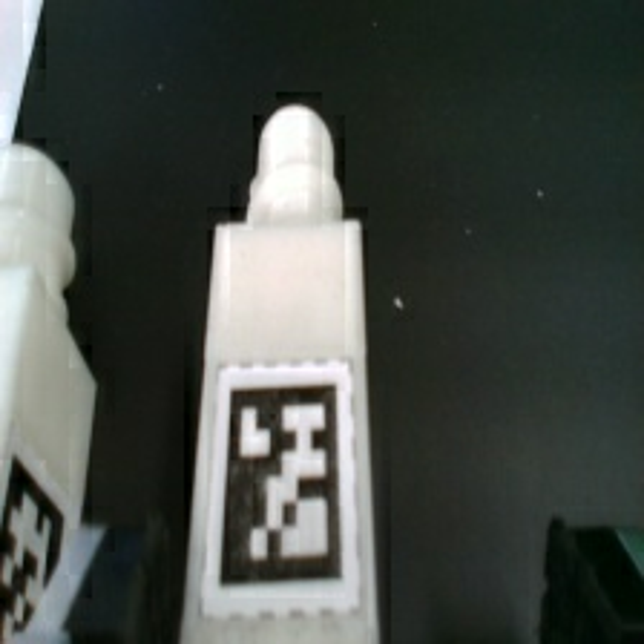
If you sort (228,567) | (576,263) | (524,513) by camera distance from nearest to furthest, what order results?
(228,567) → (524,513) → (576,263)

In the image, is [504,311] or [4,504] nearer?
[4,504]

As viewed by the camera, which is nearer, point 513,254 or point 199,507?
point 199,507

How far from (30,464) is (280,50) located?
103 mm

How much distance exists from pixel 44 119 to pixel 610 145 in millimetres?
176

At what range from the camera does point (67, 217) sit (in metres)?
0.110

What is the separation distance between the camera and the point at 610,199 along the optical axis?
0.434ft

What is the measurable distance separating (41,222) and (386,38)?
0.352 ft

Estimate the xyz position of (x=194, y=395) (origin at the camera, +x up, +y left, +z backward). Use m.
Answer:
(-0.011, 0.033, -0.113)

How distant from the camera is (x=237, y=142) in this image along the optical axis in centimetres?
14.0

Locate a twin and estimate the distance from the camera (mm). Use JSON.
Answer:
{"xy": [35, 288], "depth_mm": 88}

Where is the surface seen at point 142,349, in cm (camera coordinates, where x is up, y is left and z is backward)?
(-0.5, 4.8, -11.7)

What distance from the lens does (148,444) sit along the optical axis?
109mm

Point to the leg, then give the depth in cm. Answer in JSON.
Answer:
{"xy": [288, 346], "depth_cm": 8.2}

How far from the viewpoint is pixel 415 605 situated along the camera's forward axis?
0.098m

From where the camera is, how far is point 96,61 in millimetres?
152

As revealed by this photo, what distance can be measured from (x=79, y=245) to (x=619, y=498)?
0.143 metres

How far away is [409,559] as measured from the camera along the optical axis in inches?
3.98

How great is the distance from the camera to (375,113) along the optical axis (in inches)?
5.66
